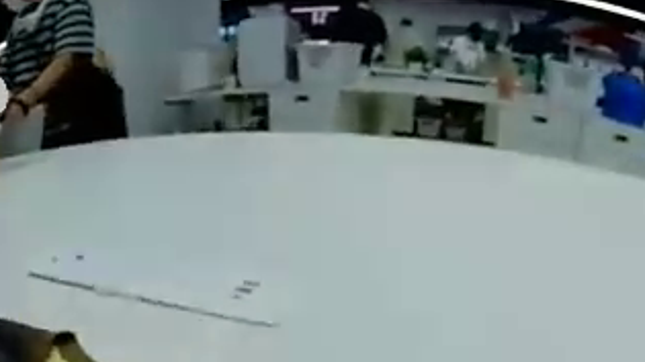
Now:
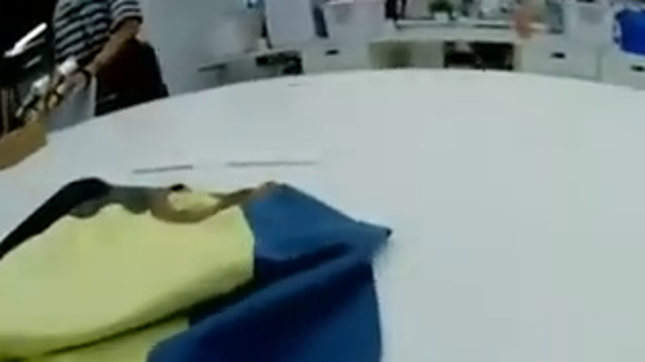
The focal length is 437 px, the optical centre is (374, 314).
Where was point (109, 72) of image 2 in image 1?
[57, 103]
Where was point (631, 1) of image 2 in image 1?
[607, 61]
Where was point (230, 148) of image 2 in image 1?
[147, 261]
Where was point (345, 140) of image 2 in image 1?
[306, 277]
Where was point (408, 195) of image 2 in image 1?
out of view
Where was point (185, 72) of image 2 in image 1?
[150, 104]
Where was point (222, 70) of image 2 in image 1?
[187, 106]
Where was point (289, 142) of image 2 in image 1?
[226, 267]
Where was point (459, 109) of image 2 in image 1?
[464, 223]
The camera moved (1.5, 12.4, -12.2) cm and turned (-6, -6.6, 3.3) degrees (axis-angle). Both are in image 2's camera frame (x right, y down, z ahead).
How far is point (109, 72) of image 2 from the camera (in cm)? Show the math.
Same point in image 1: (57, 103)
Lens distortion: too large to triangulate
Depth by eye ≈ 122.1 cm
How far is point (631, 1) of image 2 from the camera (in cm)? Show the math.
Same point in image 1: (607, 61)
Lens distortion: too large to triangulate
Depth by eye ≈ 319.3 cm
